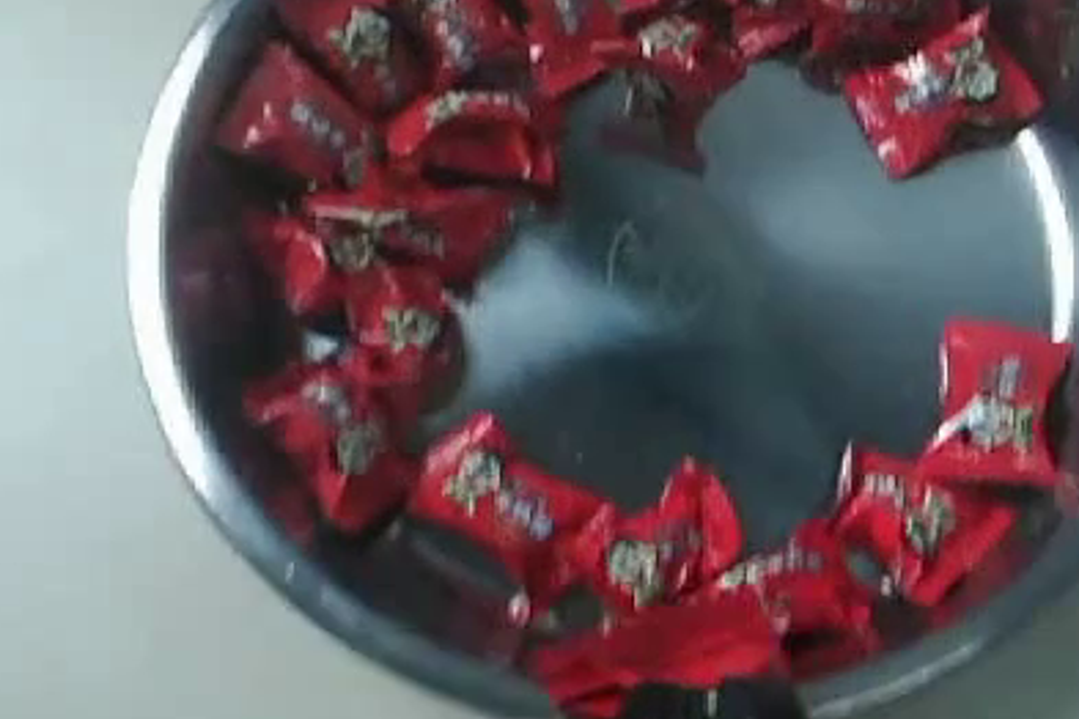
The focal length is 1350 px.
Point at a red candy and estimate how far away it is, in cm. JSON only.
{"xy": [954, 89], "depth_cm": 32.8}
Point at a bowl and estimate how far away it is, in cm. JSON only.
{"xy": [739, 316], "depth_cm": 32.7}
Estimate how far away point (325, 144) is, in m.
0.317
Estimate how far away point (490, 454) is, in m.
0.301
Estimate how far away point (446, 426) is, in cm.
31.4
